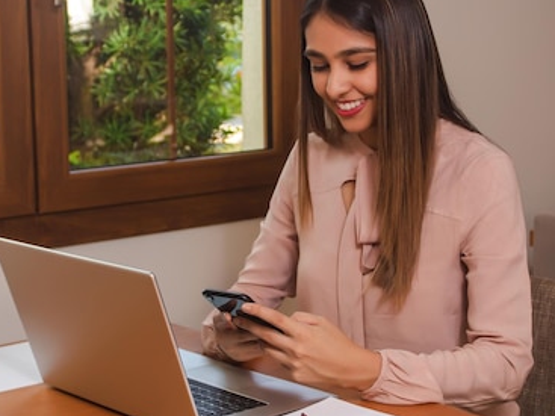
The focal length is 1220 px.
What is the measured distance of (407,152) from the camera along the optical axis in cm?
200

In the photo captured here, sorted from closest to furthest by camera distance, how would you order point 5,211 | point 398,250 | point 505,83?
point 398,250, point 5,211, point 505,83

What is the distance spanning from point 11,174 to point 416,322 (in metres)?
0.98

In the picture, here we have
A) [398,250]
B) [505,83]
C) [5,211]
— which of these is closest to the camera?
[398,250]

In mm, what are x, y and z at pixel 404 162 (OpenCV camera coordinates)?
(208, -74, 2004)

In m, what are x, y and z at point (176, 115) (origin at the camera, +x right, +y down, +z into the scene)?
(-0.24, -0.22, 2.84)

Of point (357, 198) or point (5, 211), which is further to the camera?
point (5, 211)

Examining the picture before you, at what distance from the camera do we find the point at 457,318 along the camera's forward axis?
79.9 inches

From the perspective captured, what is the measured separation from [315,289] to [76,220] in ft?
2.43

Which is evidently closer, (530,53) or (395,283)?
(395,283)

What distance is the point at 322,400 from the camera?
1.73 metres

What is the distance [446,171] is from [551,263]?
0.93m

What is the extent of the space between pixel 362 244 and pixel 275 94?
0.99 m

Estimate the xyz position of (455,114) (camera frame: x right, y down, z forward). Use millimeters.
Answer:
(307, -162, 2110)

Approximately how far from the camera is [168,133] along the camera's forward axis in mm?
2831

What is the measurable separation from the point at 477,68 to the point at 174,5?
3.25ft

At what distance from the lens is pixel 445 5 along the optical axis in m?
3.28

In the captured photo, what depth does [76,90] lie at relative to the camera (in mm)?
2668

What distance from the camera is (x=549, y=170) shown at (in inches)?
144

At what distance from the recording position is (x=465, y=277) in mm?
2025

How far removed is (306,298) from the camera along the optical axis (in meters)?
2.14

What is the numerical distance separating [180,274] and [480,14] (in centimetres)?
118

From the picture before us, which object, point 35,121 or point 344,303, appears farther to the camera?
point 35,121
